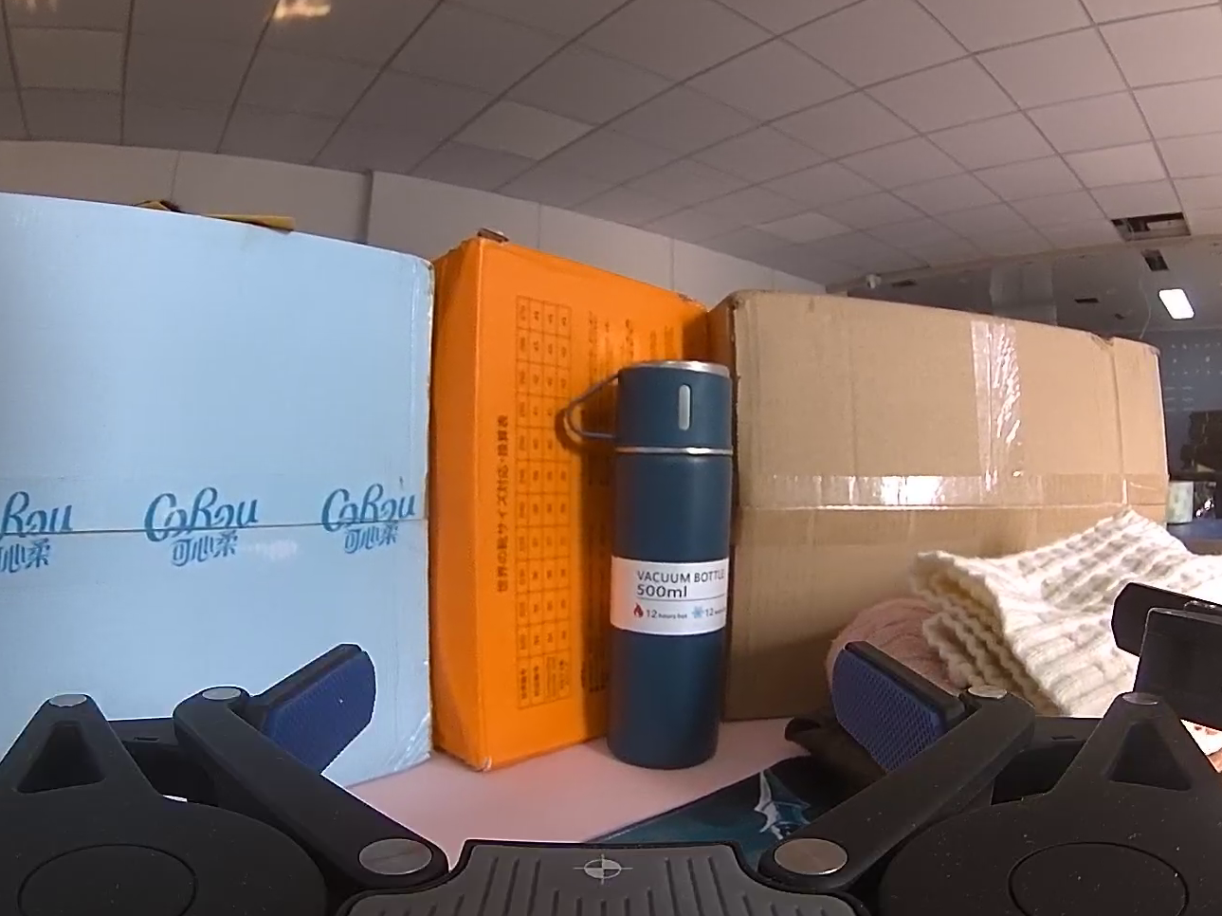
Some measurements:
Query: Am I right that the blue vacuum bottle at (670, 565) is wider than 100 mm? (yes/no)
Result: No
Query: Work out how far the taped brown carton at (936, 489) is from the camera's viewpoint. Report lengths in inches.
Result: 17.0 in
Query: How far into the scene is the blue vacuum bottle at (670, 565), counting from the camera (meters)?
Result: 0.352 m
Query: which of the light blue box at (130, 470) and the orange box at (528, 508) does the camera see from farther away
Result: The orange box
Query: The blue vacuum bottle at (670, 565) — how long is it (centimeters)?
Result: 21.2 cm
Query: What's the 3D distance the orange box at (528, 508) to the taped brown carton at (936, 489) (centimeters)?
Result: 26.6 cm
